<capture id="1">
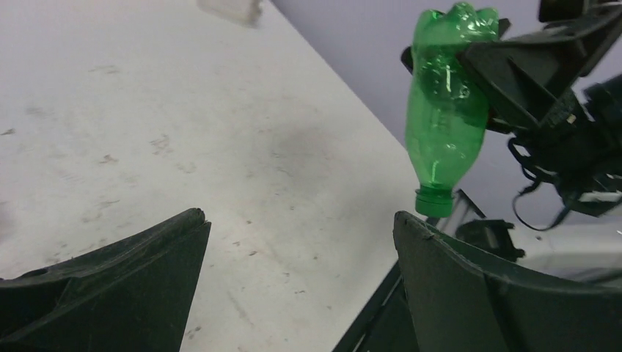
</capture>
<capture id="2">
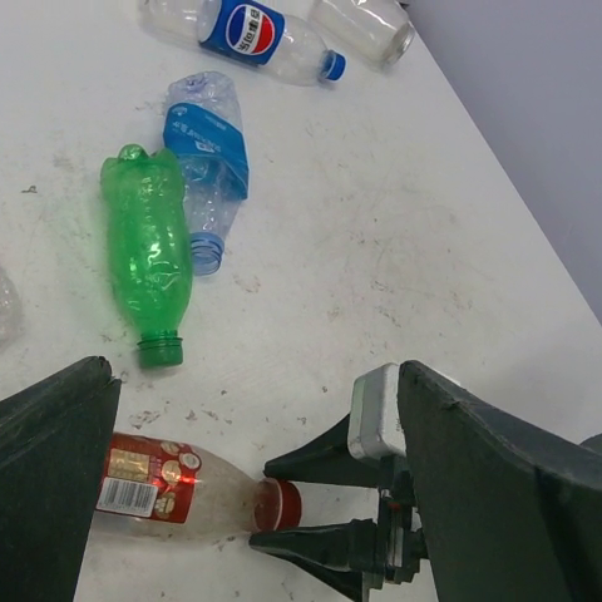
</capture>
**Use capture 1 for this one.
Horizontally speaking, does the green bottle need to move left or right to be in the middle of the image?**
Left

